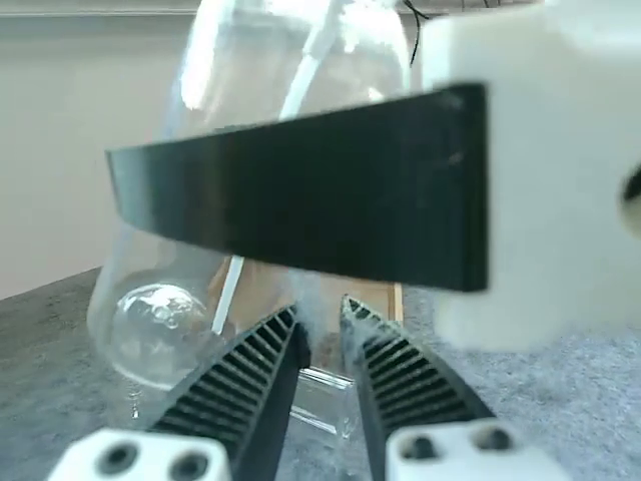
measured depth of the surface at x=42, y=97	39.9 cm.
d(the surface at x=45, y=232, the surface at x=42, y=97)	12.5 cm.
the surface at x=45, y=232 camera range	43.3 cm.
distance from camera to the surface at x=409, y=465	7.2 cm.
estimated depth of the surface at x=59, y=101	40.8 cm.
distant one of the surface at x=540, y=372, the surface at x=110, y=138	The surface at x=110, y=138.
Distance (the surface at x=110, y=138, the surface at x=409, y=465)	45.2 cm.
